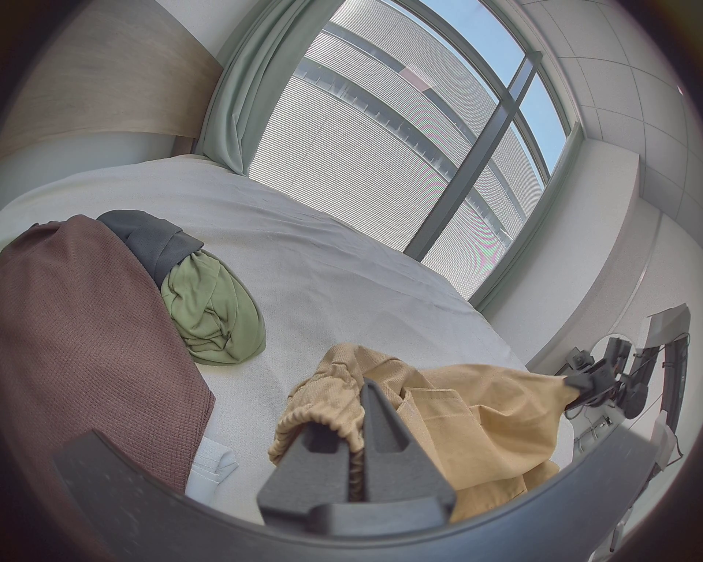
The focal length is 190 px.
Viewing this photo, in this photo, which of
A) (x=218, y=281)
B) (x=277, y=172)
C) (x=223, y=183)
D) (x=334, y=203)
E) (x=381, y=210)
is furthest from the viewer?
(x=381, y=210)

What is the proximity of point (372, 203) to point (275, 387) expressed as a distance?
1.23 meters

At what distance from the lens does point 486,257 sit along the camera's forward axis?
162.5 centimetres

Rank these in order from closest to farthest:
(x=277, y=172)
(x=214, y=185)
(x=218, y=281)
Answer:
(x=218, y=281)
(x=214, y=185)
(x=277, y=172)

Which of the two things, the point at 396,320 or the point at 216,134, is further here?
the point at 216,134

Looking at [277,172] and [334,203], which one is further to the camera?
[334,203]

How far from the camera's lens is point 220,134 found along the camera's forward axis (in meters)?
0.62

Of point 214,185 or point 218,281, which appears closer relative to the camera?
point 218,281

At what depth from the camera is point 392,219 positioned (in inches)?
51.63

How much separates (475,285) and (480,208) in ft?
2.83

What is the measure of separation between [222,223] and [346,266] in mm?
322

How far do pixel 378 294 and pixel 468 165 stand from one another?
1392 mm

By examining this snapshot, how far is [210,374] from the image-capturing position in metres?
0.14

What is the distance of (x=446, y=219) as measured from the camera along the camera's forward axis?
50.67 inches

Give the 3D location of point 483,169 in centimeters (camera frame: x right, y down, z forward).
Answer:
(101.6, -85.6, 113.0)

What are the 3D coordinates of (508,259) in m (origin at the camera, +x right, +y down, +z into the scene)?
(1.560, -0.213, 1.535)

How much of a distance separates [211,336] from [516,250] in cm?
224.1

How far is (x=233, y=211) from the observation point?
0.41m

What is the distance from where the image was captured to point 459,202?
4.019 ft

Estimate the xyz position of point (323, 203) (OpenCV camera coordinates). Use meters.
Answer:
(-0.167, -0.478, 1.107)

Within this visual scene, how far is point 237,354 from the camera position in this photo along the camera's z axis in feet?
0.52

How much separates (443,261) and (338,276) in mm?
1364

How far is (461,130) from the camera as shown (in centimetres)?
102.6
